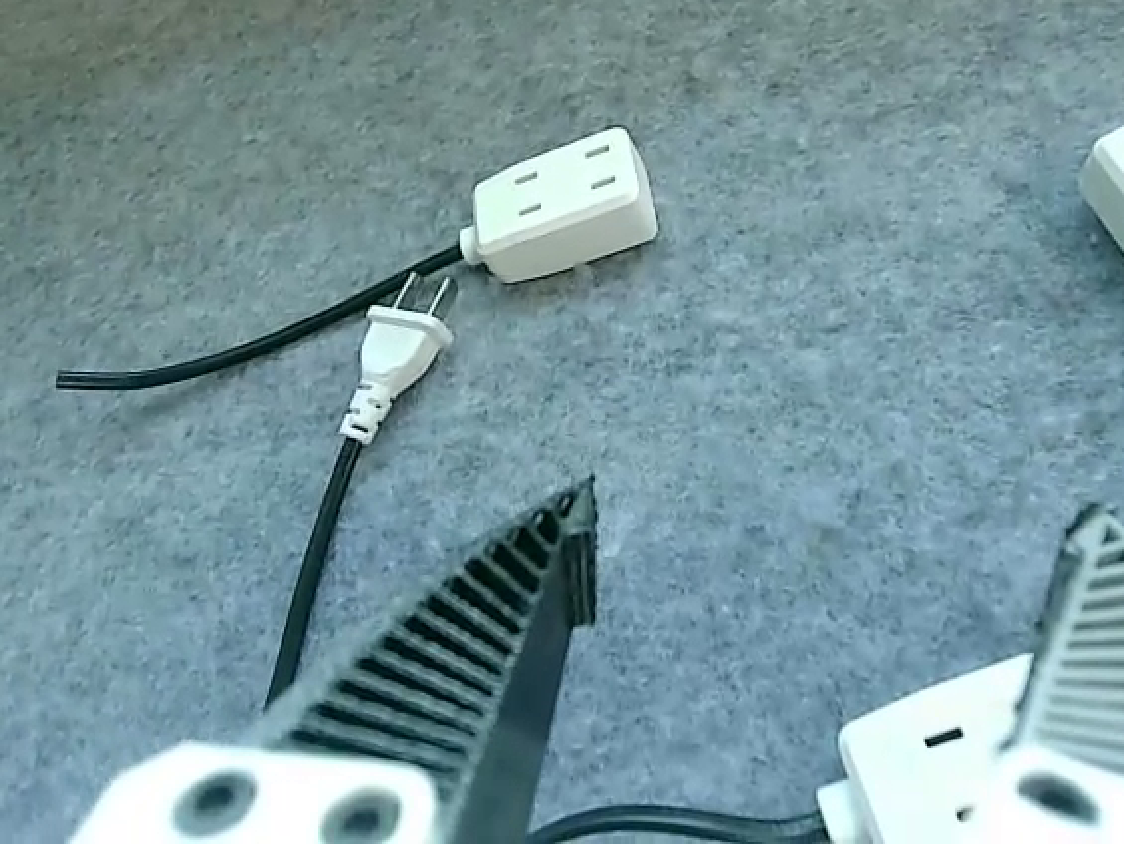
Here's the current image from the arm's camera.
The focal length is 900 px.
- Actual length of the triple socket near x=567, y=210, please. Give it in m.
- Maybe 0.050 metres.
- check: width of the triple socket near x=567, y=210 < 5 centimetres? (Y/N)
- Y
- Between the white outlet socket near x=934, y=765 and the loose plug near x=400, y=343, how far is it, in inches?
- Estimated: 6.4 inches.
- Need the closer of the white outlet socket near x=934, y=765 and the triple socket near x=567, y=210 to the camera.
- The white outlet socket is nearer.
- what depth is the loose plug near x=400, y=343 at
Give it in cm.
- About 24.2 centimetres.
